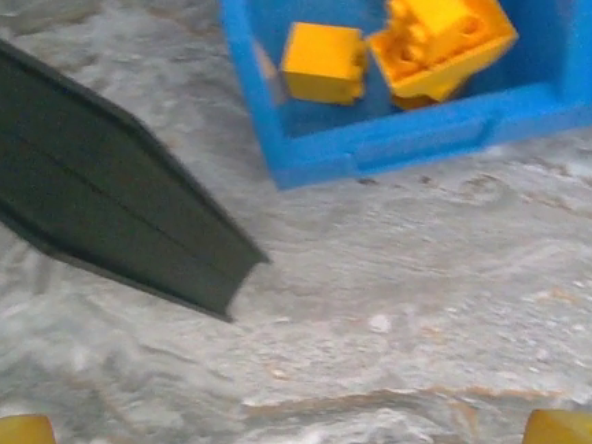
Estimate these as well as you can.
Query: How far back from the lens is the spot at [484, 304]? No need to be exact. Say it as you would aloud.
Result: twenty-nine centimetres
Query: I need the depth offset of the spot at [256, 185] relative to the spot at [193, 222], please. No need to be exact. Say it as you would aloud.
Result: twelve centimetres
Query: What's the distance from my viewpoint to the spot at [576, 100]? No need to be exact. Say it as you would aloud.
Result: twenty-five centimetres
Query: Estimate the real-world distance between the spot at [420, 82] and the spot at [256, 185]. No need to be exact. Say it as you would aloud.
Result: eleven centimetres
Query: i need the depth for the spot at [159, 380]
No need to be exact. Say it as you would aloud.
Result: thirty centimetres
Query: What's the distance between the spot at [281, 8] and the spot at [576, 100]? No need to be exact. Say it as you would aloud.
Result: nineteen centimetres
